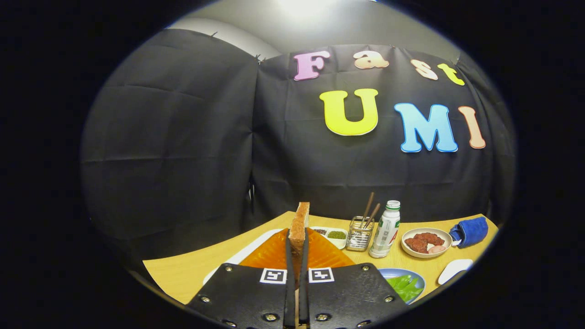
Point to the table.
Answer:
(183,274)

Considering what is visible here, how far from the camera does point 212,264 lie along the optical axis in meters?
0.300

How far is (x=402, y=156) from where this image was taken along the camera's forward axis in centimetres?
60.8

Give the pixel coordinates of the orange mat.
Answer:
(269, 253)

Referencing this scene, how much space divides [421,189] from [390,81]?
2.375 feet

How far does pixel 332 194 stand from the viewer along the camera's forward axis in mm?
772

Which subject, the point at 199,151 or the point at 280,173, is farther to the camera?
the point at 280,173

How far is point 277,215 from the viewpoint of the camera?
0.930 metres

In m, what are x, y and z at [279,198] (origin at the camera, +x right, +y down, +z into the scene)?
(-0.112, 0.202, 0.923)

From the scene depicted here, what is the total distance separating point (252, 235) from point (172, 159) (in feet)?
1.868

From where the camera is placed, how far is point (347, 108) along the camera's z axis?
0.734 meters

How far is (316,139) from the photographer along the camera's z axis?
0.809 m

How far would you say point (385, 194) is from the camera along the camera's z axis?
0.648 m

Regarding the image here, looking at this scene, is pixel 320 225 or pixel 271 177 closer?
pixel 320 225

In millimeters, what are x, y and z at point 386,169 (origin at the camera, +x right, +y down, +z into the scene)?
(442, -7, 647)

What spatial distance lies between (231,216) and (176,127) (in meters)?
0.702

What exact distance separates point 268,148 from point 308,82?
0.587 m

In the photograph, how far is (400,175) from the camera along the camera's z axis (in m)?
0.614
